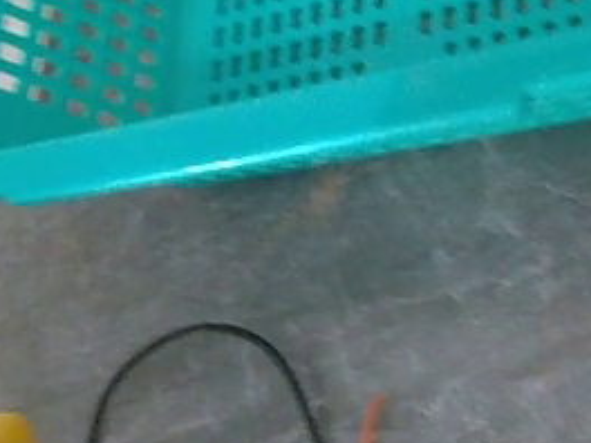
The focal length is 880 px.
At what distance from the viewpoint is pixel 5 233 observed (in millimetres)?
391

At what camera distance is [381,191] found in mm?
304

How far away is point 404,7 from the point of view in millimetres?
315

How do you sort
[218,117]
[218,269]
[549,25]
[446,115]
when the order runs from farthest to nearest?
1. [218,269]
2. [549,25]
3. [218,117]
4. [446,115]

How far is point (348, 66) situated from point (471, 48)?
0.048 meters

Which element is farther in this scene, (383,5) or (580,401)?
(383,5)

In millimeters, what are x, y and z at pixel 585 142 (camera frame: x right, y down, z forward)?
(93, -25, 271)

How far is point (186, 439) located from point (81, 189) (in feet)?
0.404

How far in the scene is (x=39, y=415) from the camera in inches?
13.91

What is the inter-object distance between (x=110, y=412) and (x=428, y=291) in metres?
0.128

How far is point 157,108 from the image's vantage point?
0.347 meters

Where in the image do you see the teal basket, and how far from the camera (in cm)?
(310,146), 19.6 cm

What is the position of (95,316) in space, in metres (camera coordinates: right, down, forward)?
(-0.075, 0.035, 0.353)

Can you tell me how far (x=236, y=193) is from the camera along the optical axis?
33.6 centimetres

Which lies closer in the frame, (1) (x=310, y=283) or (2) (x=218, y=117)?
(2) (x=218, y=117)

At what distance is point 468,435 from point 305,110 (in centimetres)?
12.4

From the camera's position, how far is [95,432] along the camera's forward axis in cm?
33.6

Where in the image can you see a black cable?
[292,379]

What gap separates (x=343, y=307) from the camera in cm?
30.0
